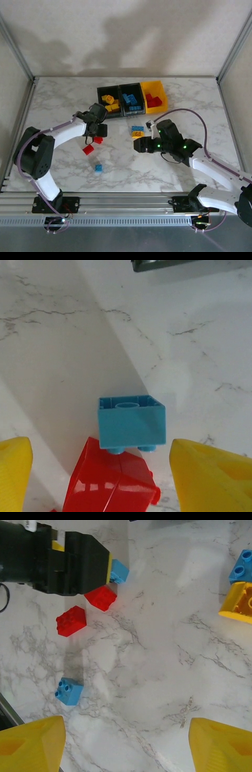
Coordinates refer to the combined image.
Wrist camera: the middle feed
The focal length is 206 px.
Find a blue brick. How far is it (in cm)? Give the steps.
Location: (131, 423)
Endpoints: (98, 426), (165, 422)
Apparent size = sqrt((165 - 98)^2 + (426 - 422)^2) = 67 px
Physical size: about 3.1 cm
Depth = focal length * physical size / apparent size = 206 * 3.1 / 67 = 9.5 cm
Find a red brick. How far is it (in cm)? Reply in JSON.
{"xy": [110, 482], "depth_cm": 9.9}
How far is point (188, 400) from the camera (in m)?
0.126
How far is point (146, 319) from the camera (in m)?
0.120
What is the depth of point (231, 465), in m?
0.069
